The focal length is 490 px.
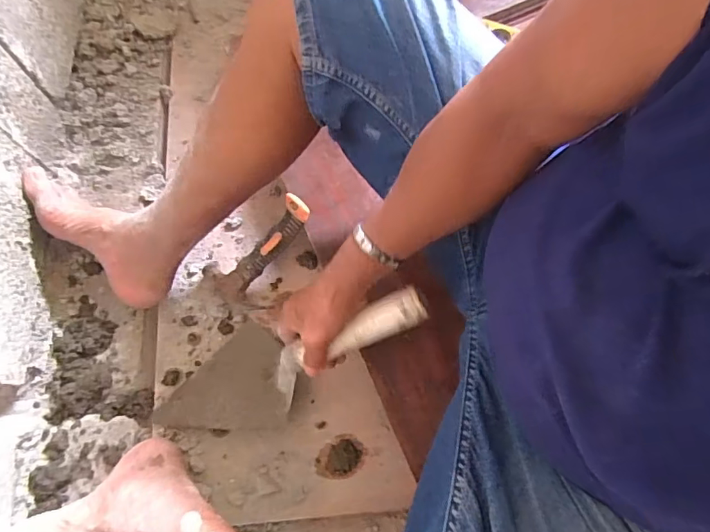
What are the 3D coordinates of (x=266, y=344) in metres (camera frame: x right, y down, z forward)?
(-0.107, 0.095, 0.596)

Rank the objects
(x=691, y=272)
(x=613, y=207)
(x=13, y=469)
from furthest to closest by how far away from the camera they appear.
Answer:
(x=13, y=469) → (x=613, y=207) → (x=691, y=272)

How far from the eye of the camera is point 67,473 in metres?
0.57

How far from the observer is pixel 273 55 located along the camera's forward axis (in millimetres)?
457

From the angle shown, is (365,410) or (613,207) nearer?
(613,207)

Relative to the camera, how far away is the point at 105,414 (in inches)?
23.73

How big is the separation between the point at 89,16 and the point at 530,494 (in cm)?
89.3

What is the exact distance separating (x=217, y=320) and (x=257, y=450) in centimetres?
16.9

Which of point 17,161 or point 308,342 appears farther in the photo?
point 17,161

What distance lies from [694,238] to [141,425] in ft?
2.01

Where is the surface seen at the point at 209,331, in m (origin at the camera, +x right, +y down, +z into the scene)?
(-0.187, 0.084, 0.637)

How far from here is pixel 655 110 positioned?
22.9 centimetres

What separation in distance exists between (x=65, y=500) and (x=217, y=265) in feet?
1.04

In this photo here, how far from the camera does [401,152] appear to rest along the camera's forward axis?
448mm

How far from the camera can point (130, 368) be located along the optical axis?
620 millimetres

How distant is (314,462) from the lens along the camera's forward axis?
1.942 ft

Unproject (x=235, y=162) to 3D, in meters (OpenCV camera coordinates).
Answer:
(-0.126, -0.109, 0.518)

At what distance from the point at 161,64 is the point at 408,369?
1.971ft

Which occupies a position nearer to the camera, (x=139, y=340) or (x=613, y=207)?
(x=613, y=207)

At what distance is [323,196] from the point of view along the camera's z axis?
63.2 centimetres

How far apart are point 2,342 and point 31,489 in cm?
17.1

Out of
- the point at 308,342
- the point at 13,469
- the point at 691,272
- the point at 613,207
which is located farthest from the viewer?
the point at 13,469

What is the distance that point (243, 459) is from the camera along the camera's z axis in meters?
0.59
